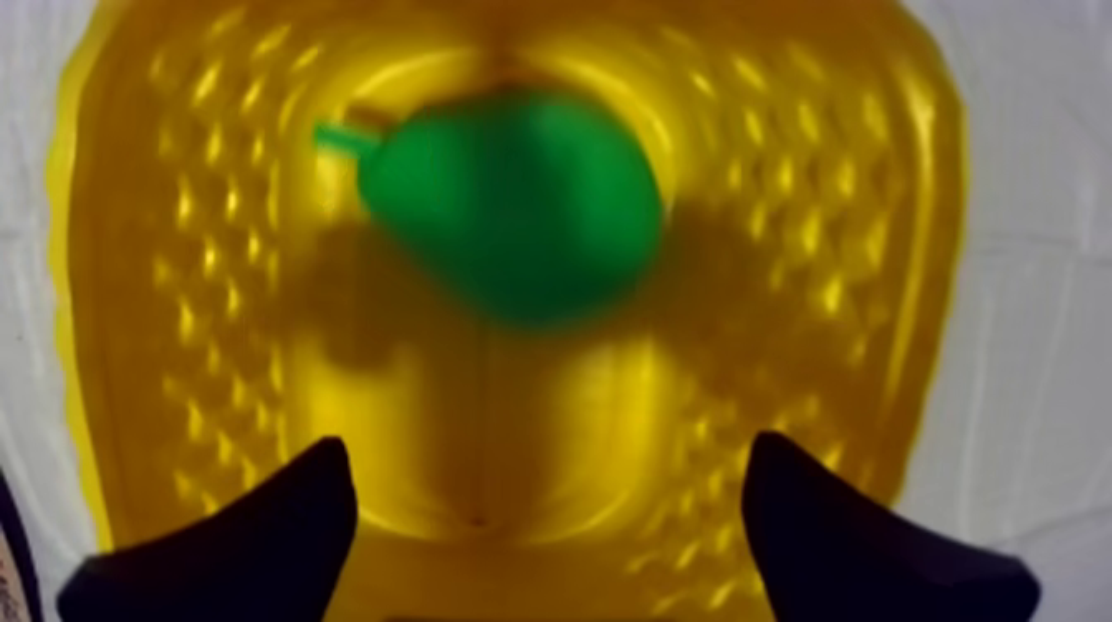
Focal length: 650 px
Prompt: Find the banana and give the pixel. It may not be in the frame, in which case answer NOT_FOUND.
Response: NOT_FOUND

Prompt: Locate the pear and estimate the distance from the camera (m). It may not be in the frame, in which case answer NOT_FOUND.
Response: (513, 207), 0.191 metres

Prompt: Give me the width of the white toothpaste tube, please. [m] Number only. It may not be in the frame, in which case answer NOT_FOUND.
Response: NOT_FOUND

